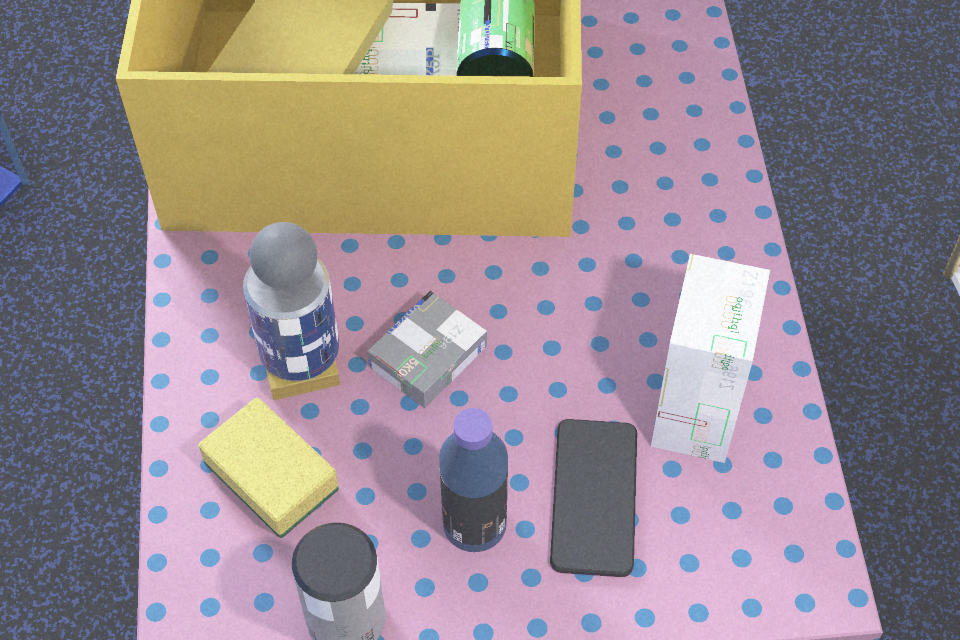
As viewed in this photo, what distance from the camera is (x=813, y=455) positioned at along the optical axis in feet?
4.502

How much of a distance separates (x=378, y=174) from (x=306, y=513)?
32.1 cm

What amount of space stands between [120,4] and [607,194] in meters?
1.671

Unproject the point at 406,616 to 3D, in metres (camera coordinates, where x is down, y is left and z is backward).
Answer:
(0.248, 0.061, -1.292)

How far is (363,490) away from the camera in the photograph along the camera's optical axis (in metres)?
1.356

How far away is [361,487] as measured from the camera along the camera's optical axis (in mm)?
1357

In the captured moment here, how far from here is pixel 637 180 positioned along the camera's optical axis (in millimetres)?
1542

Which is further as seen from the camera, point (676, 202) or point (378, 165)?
point (676, 202)

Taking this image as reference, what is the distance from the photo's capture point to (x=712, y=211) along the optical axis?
59.84 inches

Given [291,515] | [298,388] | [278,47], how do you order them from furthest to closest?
1. [278,47]
2. [298,388]
3. [291,515]

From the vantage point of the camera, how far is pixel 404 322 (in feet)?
4.648

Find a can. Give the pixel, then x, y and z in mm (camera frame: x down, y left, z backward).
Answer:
(496, 38), at (-265, -16, -1454)

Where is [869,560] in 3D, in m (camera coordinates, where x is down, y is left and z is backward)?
(0.357, -0.578, -2.291)

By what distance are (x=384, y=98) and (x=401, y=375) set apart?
0.247 meters

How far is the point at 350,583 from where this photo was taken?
1.177 m

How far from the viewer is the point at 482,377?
1418 millimetres

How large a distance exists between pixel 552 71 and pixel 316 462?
1.722 feet

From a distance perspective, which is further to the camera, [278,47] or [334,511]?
[278,47]
